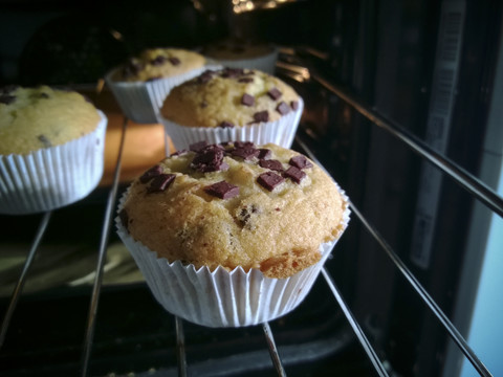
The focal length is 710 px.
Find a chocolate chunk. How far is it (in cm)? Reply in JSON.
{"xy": [210, 159], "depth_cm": 23.4}
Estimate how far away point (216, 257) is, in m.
0.208
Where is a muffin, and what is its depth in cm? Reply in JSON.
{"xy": [233, 231], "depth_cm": 21.2}
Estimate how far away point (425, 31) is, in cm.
25.2
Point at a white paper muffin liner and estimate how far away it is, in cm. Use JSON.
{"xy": [222, 286], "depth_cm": 21.3}
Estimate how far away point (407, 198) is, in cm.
27.6
